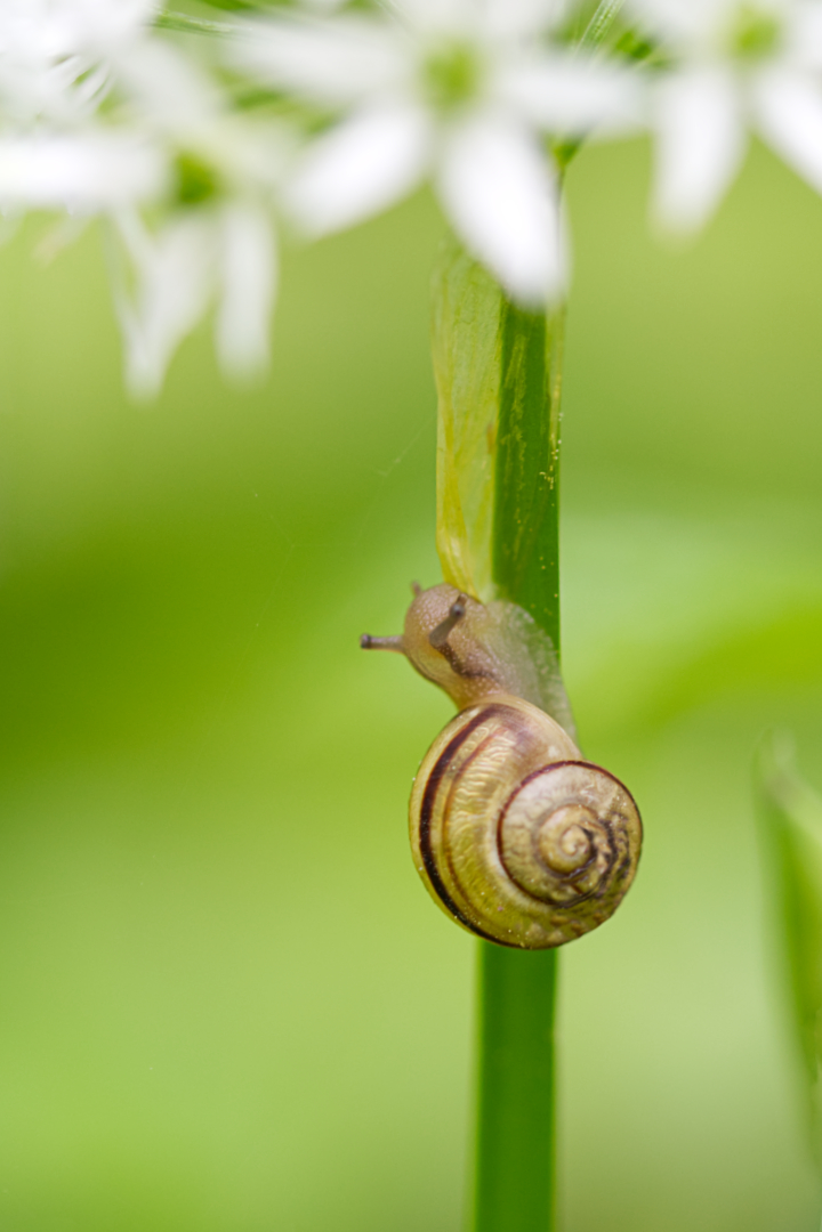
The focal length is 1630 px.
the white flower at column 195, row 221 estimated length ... 0.8 inches.
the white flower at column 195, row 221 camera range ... 4.3 inches.
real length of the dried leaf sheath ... 1.1 inches.
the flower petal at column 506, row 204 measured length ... 0.4 inches.
